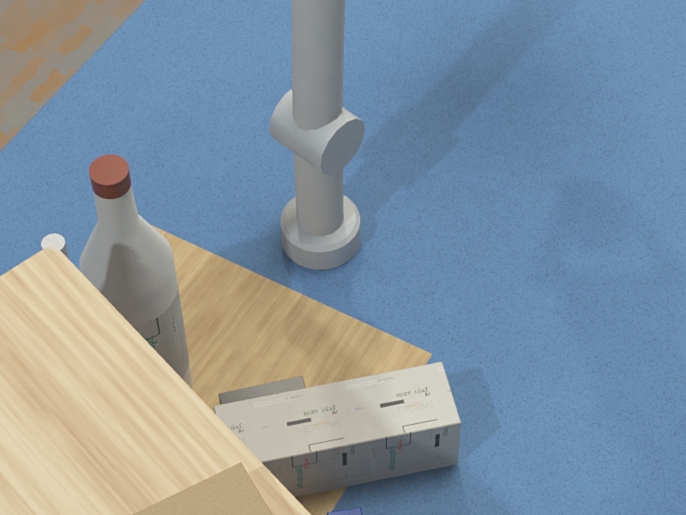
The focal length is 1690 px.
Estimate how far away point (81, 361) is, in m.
1.16
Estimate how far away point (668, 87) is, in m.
1.72
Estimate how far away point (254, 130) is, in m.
1.69
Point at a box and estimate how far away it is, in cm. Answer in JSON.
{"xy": [351, 429], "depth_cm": 140.0}
